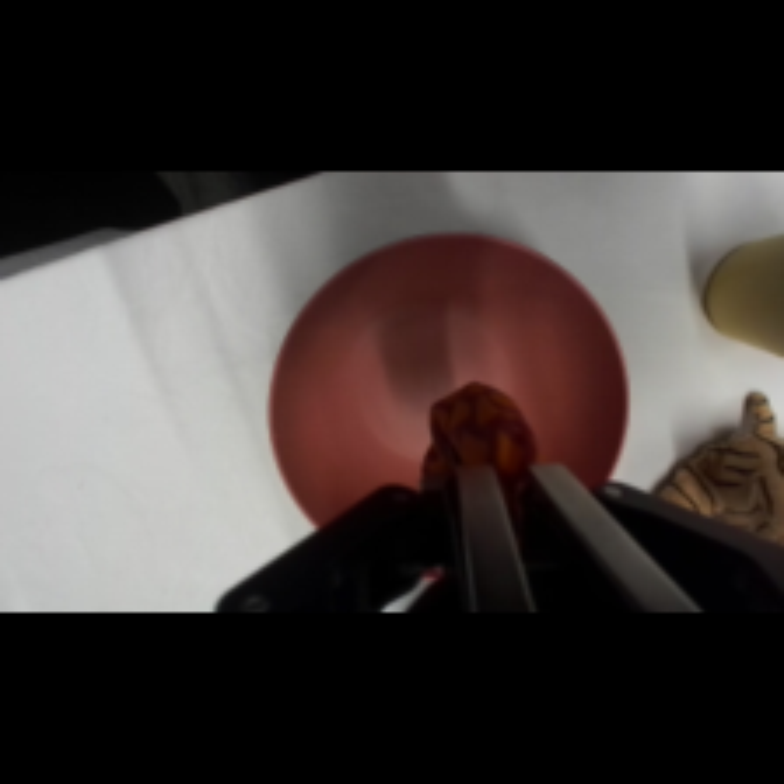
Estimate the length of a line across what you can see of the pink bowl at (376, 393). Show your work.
Actual size ≈ 16.6 cm
Edge pixels: (272, 395), (618, 345)
Size in the image = √((618 − 272)² + (395 − 345)²) = 350 px
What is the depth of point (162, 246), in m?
0.24
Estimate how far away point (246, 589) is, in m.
0.08
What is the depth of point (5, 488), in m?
0.28
